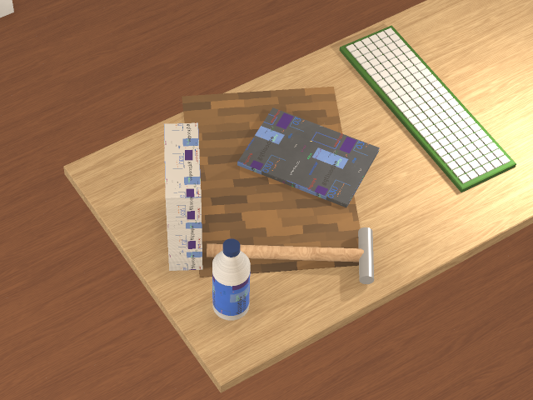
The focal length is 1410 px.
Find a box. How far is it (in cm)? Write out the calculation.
Pixel: (183, 196)
Opposite edges: (180, 124), (186, 269)
Apparent span = √((186 - 180)² + (269 - 124)²) = 145 px
True span ≈ 26.9 cm
Depth = focal length × true span / apparent span = 1410 × 26.9 / 145 = 261.6 cm
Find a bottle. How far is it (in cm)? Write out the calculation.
Pixel: (231, 282)
Opposite edges: (212, 279), (249, 279)
Apparent span = 249 - 212 = 37 px
True span ≈ 6.3 cm
Depth = focal length × true span / apparent span = 1410 × 6.3 / 37 = 240.1 cm
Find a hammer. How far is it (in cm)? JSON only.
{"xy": [315, 253], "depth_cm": 257.1}
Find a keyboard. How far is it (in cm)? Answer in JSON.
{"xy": [427, 108], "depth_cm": 280.8}
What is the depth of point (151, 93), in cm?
380.8
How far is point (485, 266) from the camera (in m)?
3.480
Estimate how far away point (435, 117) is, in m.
2.794
